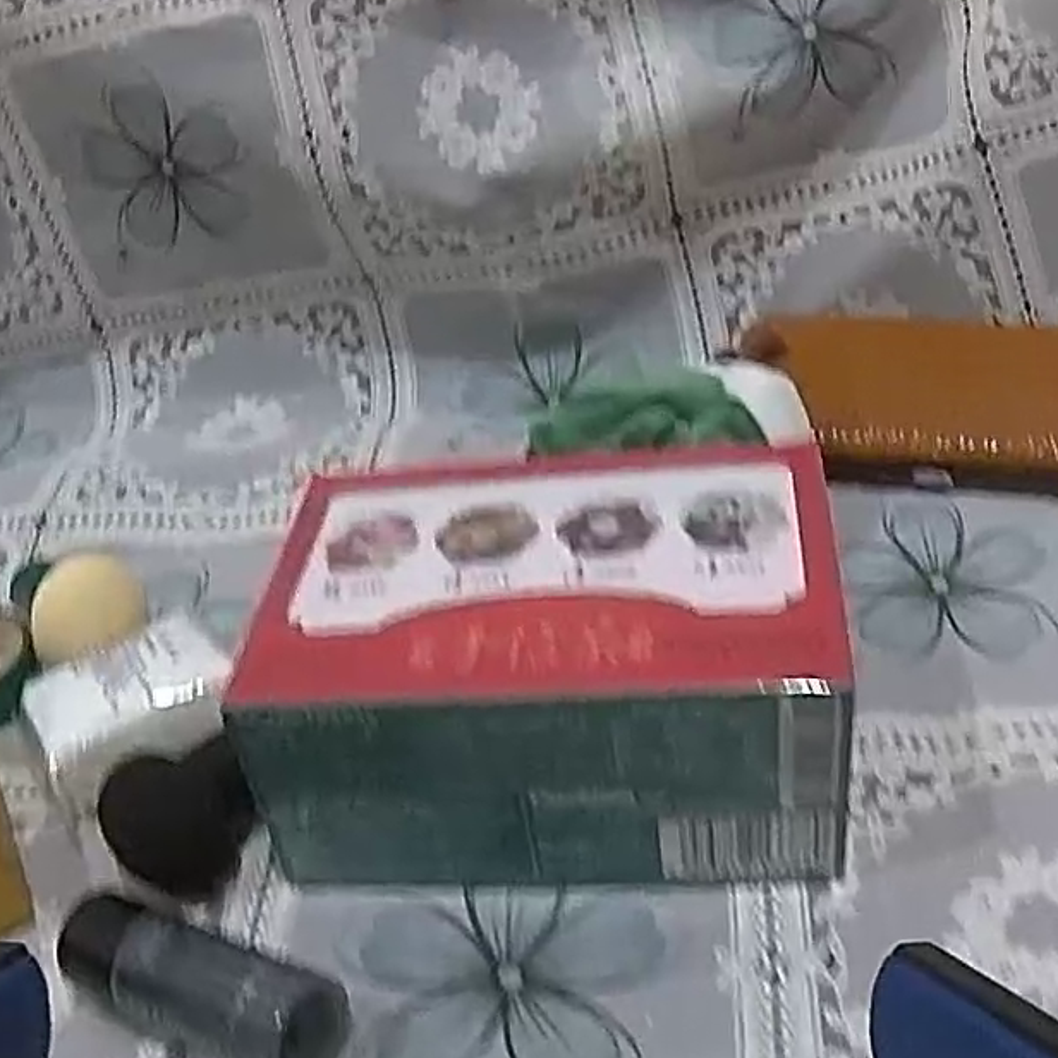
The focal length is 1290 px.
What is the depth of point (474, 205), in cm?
43.8
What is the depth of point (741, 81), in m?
0.411
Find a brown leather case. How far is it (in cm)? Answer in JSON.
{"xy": [911, 397], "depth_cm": 40.2}
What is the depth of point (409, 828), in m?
0.291
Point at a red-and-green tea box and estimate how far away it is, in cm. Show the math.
Location: (567, 668)
Edge pixels: (229, 687), (850, 659)
Apparent size = √((850 - 229)² + (687 - 659)²) = 622 px
True size ≈ 13.3 cm
Distance from the camera = focal length × true size / apparent size = 1290 × 13.3 / 622 = 27.6 cm
